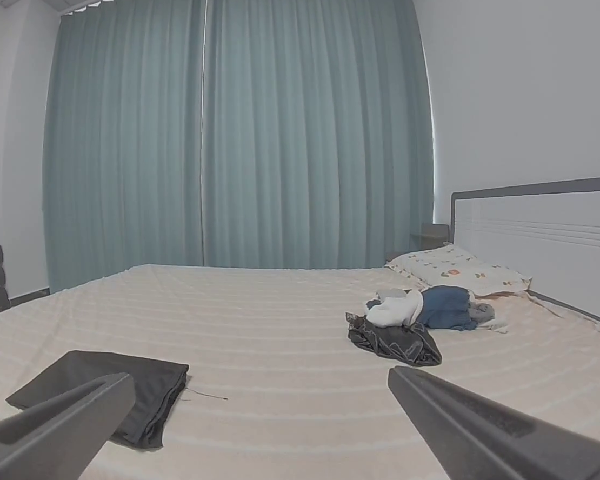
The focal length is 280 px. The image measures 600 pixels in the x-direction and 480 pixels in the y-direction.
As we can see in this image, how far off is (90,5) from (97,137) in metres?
1.482

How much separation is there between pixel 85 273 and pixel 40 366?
202.5 cm

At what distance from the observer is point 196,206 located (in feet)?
6.425

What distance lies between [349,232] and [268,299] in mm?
1081

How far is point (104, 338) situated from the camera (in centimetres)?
62.0

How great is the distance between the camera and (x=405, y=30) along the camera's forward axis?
5.955ft

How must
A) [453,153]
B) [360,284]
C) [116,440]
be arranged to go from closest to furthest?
1. [116,440]
2. [360,284]
3. [453,153]

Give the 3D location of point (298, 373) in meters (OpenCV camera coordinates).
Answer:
(0.002, 0.284, 0.570)

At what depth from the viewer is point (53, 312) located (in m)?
0.716

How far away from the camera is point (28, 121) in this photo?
1.627 metres

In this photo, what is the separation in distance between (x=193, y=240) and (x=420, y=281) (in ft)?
5.044

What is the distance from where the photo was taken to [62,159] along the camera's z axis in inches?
74.18

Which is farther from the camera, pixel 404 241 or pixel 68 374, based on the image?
pixel 404 241

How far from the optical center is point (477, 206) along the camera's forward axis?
55.33 inches

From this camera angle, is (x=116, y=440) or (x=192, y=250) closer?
(x=116, y=440)

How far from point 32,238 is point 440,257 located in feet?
10.179

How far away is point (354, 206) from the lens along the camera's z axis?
1.982 m

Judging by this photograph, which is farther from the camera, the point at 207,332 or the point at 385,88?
the point at 385,88

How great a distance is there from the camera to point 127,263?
6.548 feet

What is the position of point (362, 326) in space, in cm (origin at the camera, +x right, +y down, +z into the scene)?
(16.6, 22.2, 71.5)

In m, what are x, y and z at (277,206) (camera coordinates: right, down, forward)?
(-0.159, -0.237, 1.970)

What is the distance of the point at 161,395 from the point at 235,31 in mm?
2369

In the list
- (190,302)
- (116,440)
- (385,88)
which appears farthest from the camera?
(385,88)
